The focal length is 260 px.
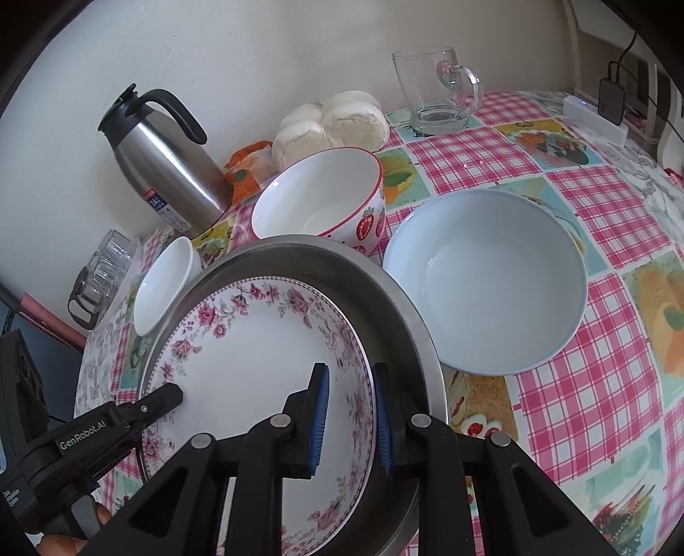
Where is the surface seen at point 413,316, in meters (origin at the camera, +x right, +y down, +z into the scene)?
(0.029, 0.006, 0.112)

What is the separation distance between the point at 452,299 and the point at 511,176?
0.165 metres

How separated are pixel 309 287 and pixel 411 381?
0.247ft

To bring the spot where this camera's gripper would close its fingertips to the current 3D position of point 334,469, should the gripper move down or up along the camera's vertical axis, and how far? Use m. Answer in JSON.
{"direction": "down", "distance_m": 0.050}

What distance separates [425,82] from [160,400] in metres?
0.403

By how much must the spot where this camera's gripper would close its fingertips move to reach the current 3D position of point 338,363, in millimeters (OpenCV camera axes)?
(-5, -3, 10)

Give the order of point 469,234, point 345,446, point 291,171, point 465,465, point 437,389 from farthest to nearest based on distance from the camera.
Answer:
point 291,171
point 469,234
point 345,446
point 437,389
point 465,465

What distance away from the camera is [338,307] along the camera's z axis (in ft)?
0.458

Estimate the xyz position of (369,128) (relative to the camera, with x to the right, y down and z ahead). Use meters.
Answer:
(0.026, -0.204, 0.261)

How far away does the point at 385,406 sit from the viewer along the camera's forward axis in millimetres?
85

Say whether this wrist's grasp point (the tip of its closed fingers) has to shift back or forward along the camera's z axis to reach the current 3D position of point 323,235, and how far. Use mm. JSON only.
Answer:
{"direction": "forward", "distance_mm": 33}

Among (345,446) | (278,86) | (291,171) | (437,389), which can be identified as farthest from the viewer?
(278,86)

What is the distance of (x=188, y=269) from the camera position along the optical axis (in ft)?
0.679

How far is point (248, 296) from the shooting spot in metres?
0.172

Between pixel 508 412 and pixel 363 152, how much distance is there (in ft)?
0.708

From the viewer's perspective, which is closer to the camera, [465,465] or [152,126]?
[465,465]

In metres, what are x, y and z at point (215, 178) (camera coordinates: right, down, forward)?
(-0.208, -0.194, 0.346)

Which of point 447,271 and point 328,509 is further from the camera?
point 447,271

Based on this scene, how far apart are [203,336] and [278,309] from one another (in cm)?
7.1

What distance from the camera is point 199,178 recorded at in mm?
320

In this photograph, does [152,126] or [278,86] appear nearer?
[152,126]

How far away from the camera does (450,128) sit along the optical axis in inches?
10.42

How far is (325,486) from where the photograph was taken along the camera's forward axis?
0.114 m

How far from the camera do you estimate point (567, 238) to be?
0.105m

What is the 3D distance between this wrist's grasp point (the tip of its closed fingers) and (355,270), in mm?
54

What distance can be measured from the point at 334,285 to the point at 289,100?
0.411 meters

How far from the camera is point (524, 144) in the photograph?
8.44 inches
